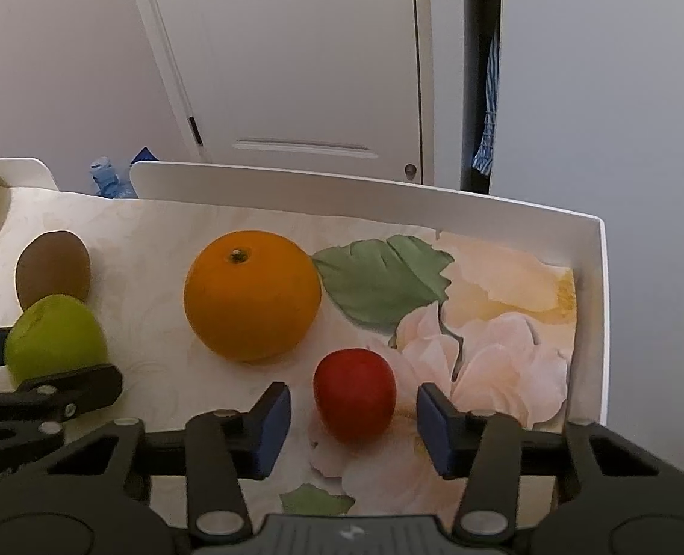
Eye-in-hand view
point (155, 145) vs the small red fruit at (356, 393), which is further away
Point (155, 145) is more distant.
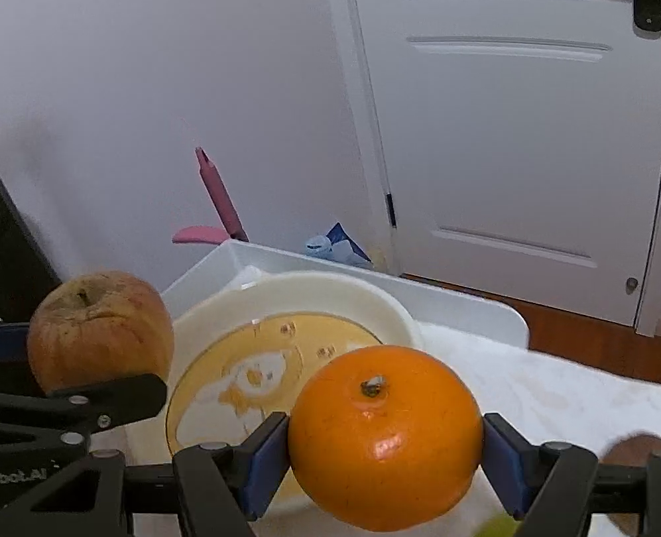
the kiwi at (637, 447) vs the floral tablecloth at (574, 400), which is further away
The floral tablecloth is more distant.
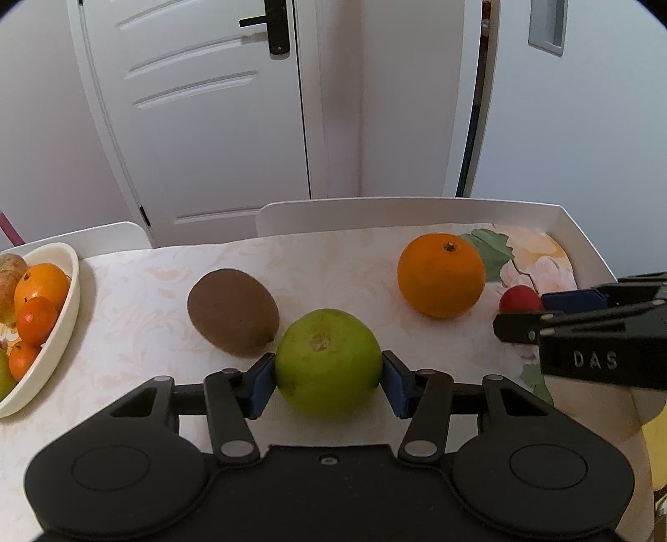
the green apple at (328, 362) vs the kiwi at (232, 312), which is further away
The kiwi is more distant.
